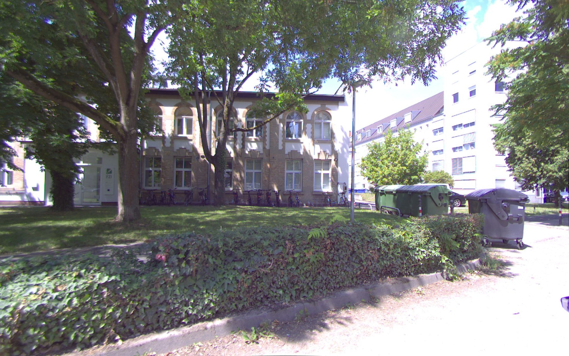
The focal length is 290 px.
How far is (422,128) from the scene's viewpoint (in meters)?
49.9

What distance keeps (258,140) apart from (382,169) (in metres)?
18.5

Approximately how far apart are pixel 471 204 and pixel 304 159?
45.9 feet

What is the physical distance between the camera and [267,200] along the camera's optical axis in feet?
61.8

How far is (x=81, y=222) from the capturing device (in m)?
7.56

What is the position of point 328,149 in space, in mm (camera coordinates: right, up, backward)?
(3088, 2135, -21394)

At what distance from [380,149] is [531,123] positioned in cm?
2623

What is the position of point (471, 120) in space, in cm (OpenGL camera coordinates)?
(2654, 822, -4188)

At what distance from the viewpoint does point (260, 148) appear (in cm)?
2101

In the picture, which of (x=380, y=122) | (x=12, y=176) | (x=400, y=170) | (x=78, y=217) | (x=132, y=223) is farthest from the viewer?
(x=380, y=122)

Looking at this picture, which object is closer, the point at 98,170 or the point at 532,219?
the point at 532,219

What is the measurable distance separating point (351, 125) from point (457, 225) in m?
5.15

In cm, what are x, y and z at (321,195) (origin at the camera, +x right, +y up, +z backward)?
(257, -108, -2127)

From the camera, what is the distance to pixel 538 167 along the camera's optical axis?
901 inches

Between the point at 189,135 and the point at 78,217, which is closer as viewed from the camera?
the point at 78,217

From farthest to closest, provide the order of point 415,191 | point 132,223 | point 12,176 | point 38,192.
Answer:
point 12,176 > point 38,192 > point 415,191 > point 132,223

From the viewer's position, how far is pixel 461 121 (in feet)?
135

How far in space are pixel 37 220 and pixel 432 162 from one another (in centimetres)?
4994

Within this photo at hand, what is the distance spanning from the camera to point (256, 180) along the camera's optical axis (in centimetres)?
2156

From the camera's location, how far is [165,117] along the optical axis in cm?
2047

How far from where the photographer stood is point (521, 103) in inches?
502

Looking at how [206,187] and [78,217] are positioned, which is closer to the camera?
[78,217]

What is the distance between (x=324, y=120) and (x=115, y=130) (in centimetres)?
1600
